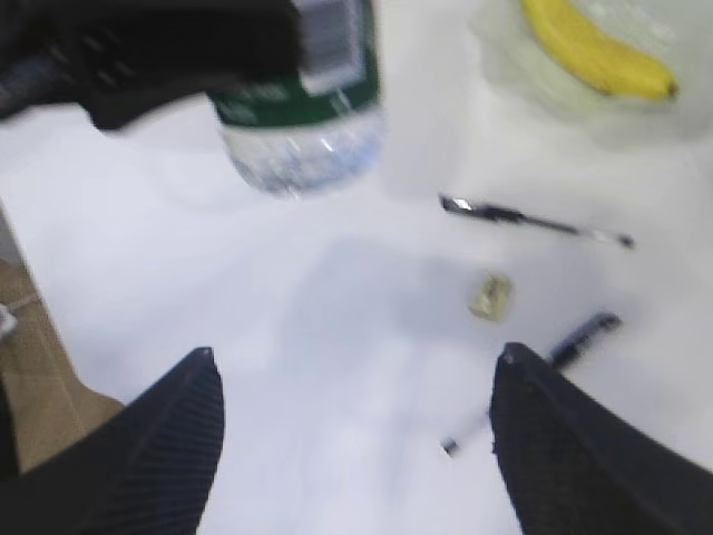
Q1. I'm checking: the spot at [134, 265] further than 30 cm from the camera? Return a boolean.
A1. True

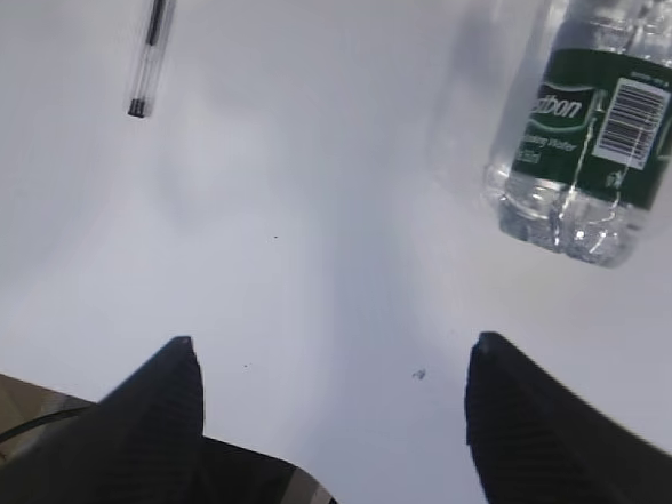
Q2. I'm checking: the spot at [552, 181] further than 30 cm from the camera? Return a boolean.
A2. False

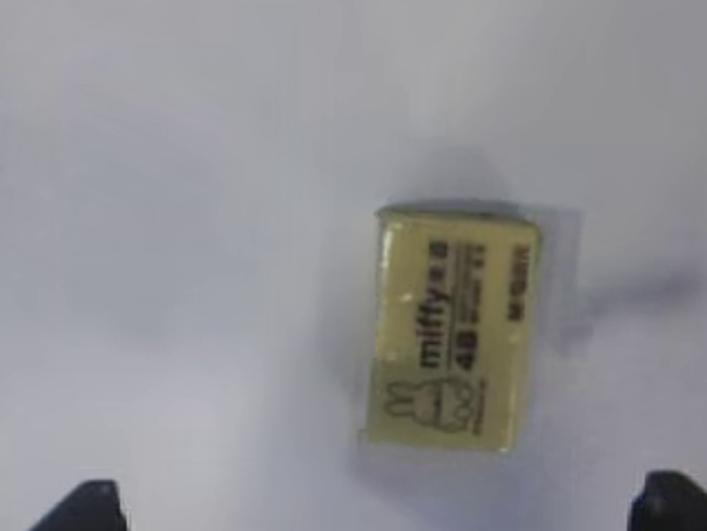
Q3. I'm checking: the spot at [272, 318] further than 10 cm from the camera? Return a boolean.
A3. True

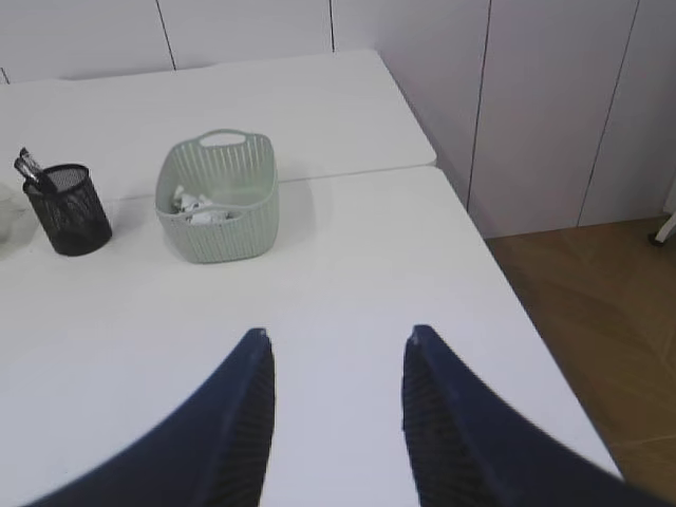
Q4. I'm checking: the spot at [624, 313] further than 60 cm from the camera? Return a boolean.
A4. True

